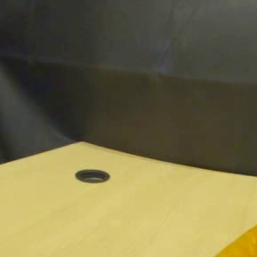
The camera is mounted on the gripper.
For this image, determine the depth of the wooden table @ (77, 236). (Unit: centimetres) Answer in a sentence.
From the viewpoint of this photo, the wooden table @ (77, 236) is 30.1cm away.

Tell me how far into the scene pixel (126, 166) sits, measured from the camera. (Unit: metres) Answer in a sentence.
Pixel (126, 166) is at a depth of 0.540m.

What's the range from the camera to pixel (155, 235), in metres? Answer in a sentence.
From where the picture was taken, pixel (155, 235) is about 0.310m away.

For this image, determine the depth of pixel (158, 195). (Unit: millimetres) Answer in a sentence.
Pixel (158, 195) appears at a camera distance of 420mm.

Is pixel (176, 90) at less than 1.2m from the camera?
Yes

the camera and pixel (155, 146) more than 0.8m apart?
No

